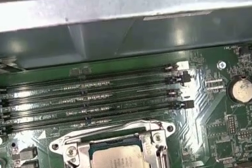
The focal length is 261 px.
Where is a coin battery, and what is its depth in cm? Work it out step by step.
Location: (240, 90)
Opposite edges: (232, 100), (249, 80)
Size in the image = √((249 - 232)² + (100 - 80)²) = 26 px
Actual size ≈ 2.2 cm
Depth = focal length · actual size / size in the image = 261 · 2.2 / 26 = 22.1 cm
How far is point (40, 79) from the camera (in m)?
0.207
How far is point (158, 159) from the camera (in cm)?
21.2
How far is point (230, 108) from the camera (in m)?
0.226
